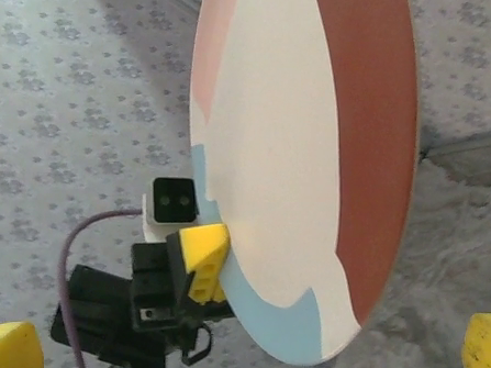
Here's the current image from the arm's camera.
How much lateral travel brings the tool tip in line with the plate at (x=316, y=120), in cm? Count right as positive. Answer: 3.1
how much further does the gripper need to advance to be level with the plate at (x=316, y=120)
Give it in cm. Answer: 11.7
